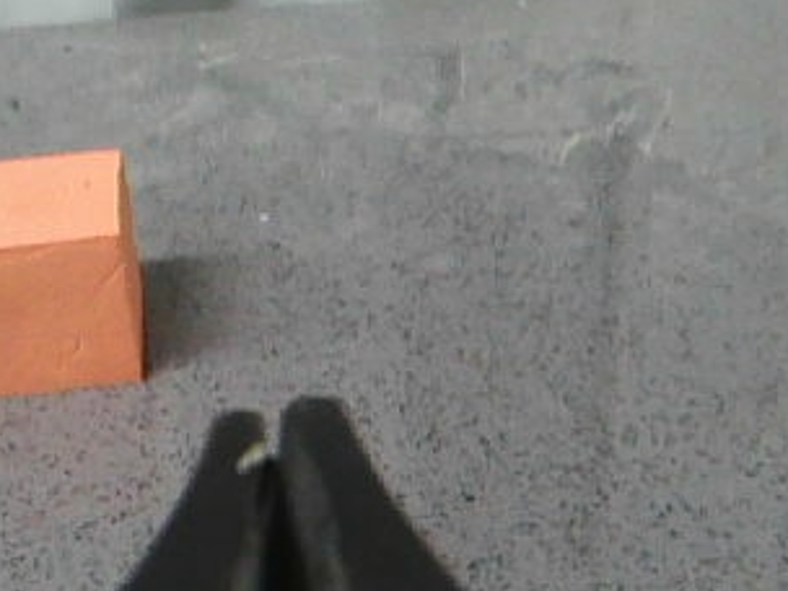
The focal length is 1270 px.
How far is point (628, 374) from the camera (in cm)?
43.2
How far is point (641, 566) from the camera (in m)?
0.358
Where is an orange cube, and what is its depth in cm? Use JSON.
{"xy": [45, 265], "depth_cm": 41.8}
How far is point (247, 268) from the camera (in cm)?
50.4
